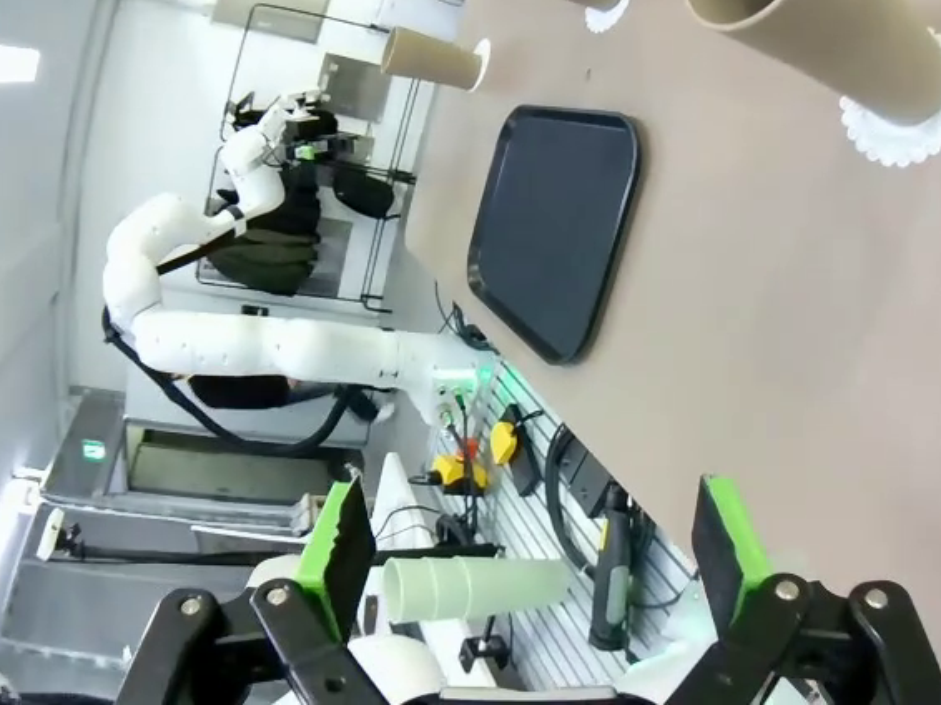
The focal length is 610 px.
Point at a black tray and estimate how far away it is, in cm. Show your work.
Position in the image: (564, 177)
Opposite edges: (521, 338), (581, 111)
Span in the image = √((581 - 521)² + (338 - 111)²) = 235 px
Actual span ≈ 26.5 cm
Distance from the camera = focal length × actual span / span in the image = 610 × 26.5 / 235 = 68.8 cm
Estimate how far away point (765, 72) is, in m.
0.410
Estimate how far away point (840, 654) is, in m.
0.082
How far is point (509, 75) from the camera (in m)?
0.845
